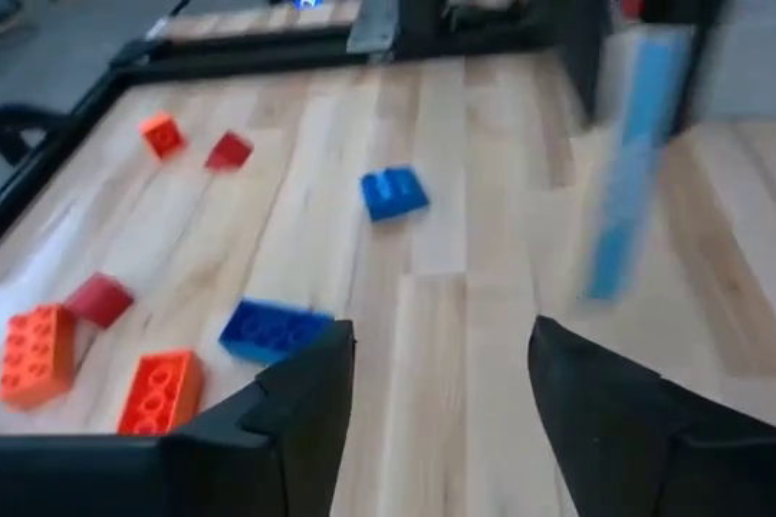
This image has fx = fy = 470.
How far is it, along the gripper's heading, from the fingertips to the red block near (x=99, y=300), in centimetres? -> Close to 19.4 centimeters.
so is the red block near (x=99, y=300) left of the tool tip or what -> yes
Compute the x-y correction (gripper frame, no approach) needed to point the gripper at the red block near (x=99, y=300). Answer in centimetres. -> You'd move 21.6 centimeters left and 7.8 centimeters down.
